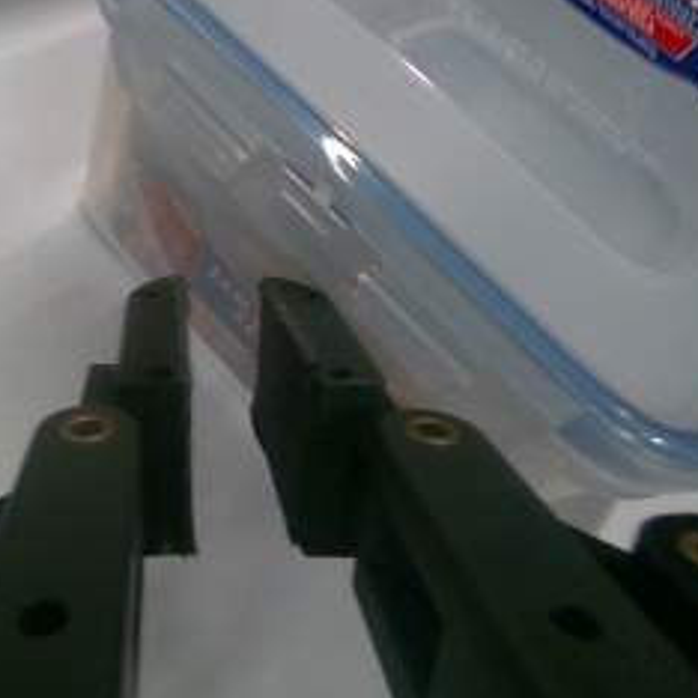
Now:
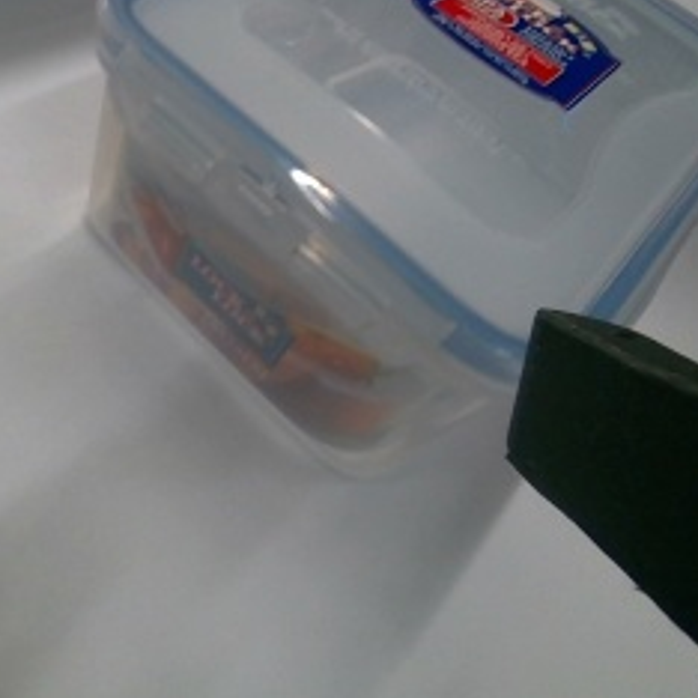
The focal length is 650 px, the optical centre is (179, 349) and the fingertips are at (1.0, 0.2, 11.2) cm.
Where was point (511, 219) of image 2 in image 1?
[642, 248]
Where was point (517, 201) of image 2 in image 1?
[649, 222]
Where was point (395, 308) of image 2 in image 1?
[493, 371]
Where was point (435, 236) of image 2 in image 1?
[543, 268]
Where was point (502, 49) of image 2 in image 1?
[622, 10]
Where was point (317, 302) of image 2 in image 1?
[380, 350]
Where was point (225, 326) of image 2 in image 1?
[248, 353]
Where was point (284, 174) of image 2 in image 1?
[343, 174]
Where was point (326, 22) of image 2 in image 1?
out of view
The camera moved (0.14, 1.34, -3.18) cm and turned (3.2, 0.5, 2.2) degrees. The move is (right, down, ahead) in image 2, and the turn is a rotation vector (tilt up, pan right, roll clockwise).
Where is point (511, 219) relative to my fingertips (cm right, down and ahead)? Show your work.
Same point in image 1: (642, 248)
Lens distortion: small
Corrected for the turn = (642, 248) rotated by (-3.2, -0.5, -2.2) degrees = (626, 268)
Shift in x = 626 − 511 = 115 px
Pixels from centre = 626 − 179 = 447 px
Depth = (focal length × move right − pixels from centre × move ahead) ÷ shift = (650 × 0.14 − 447 × (-3.18)) ÷ 115 = (91 − (-1421.46)) ÷ 115 = 1512.46 ÷ 115 = 13.2 cm
Right of the camera = (x − centre x) × depth ÷ focal length = (511 − 179) × 13.2 ÷ 650 = 6.7 cm
Down from the camera = (y − centre y) × depth ÷ focal length = (219 − 349) × 13.2 ÷ 650 = -2.6 cm
Offset = (right, down, depth) − fingertips = (6.7, -2.6, 13.2) − (1.0, 0.2, 11.2) = (5.7, -2.8, 2.0) cm
Between the fingers? no
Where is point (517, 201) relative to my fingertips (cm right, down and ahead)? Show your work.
Same point in image 1: (649, 222)
Lens distortion: small
Corrected for the turn = (649, 222) rotated by (-3.2, -0.5, -2.2) degrees = (631, 242)
Shift in x = 631 − 517 = 114 px
Pixels from centre = 631 − 179 = 452 px
Depth = (focal length × move right − pixels from centre × move ahead) ÷ shift = (650 × 0.14 − 452 × (-3.18)) ÷ 114 = (91 − (-1437.36)) ÷ 114 = 1528.36 ÷ 114 = 13.4 cm
Right of the camera = (x − centre x) × depth ÷ focal length = (517 − 179) × 13.4 ÷ 650 = 7.0 cm
Down from the camera = (y − centre y) × depth ÷ focal length = (201 − 349) × 13.4 ÷ 650 = -3.1 cm
Offset = (right, down, depth) − fingertips = (7.0, -3.1, 13.4) − (1.0, 0.2, 11.2) = (6.0, -3.3, 2.2) cm
Between the fingers? no
